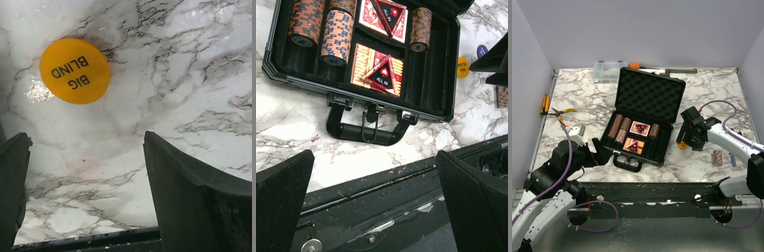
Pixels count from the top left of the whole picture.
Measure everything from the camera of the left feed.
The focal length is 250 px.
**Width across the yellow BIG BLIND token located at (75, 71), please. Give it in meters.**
Close to 0.048 m.

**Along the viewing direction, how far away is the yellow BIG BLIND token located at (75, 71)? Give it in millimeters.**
165 mm, roughly.

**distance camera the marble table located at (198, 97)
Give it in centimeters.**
17.7 cm.

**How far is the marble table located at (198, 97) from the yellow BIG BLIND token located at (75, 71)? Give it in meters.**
Close to 0.087 m.

